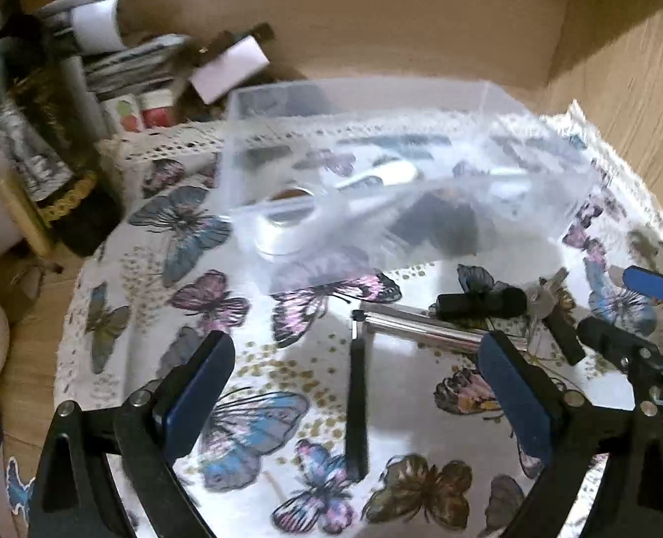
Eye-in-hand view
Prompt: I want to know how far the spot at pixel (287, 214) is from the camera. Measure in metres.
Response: approximately 0.134 metres

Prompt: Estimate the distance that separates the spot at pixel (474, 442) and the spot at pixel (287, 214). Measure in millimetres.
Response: approximately 149 millimetres

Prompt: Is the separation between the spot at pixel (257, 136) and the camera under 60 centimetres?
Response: yep

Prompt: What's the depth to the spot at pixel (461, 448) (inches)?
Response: approximately 5.1 inches

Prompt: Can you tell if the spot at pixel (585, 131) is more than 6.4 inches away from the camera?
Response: yep

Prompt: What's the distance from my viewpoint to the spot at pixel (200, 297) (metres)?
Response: approximately 0.182 metres

